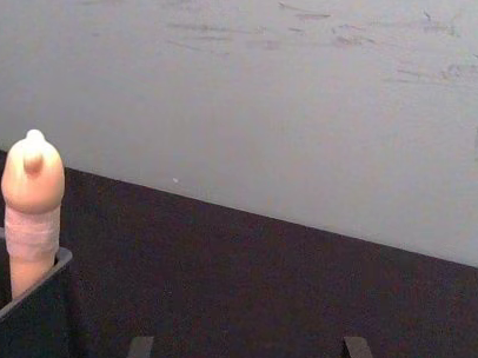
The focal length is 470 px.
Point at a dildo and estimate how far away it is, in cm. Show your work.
Location: (31, 216)
Edges: (4, 214), (60, 214)
Size in the image = 60 - 4 = 56 px
Real size ≈ 1.5 cm
Depth = focal length × real size / size in the image = 470 × 1.5 / 56 = 12.6 cm
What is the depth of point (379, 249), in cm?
39.2
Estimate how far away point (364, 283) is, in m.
0.35
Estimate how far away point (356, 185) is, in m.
0.40
